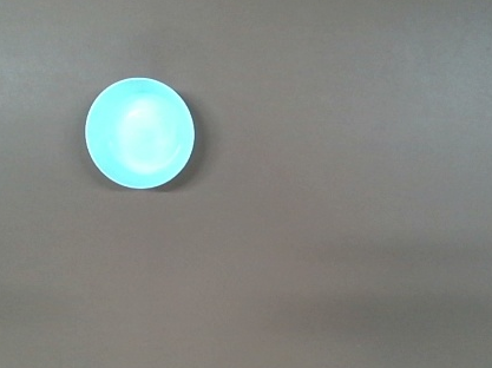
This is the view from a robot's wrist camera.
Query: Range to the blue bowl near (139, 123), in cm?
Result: Around 53.1 centimeters
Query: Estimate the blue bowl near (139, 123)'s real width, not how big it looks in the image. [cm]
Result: Around 12.1 centimeters
